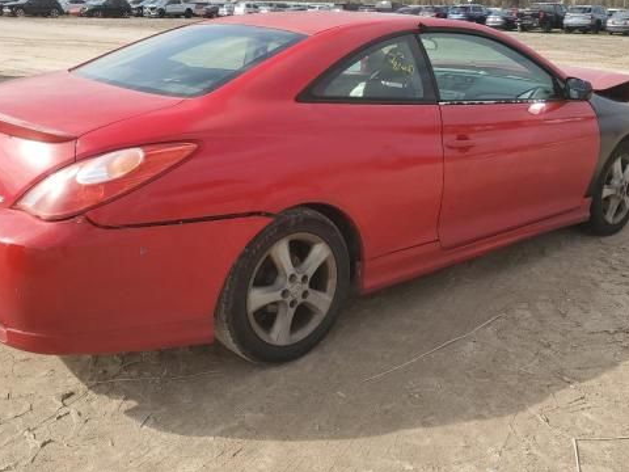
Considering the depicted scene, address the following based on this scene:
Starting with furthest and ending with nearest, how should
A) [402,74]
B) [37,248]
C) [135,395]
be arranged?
[402,74] → [135,395] → [37,248]

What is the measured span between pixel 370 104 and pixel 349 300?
1.11 meters

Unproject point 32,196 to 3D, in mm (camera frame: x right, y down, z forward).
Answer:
(-995, -140, 2378)

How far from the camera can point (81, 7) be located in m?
48.3

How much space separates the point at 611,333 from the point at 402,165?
1355mm

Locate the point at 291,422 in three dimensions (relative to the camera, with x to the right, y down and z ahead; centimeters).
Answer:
(-9, 72, 269)

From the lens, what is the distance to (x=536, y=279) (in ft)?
13.4

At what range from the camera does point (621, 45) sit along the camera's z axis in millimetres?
30165

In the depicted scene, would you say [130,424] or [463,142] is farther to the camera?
[463,142]

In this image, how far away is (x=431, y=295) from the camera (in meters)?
3.84

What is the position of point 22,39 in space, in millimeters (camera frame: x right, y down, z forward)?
(-10247, -6881, 23472)

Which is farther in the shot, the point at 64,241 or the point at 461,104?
the point at 461,104

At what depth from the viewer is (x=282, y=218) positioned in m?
2.80

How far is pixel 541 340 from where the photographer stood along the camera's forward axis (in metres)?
3.39

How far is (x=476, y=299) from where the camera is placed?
3802 millimetres

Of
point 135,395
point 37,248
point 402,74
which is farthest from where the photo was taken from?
point 402,74

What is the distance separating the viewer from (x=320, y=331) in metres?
3.16

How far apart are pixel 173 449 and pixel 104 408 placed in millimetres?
394

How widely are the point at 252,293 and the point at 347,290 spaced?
58 cm

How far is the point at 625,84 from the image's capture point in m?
5.15

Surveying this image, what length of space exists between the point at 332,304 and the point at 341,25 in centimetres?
134

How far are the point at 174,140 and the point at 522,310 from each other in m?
2.13

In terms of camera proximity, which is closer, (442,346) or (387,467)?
(387,467)
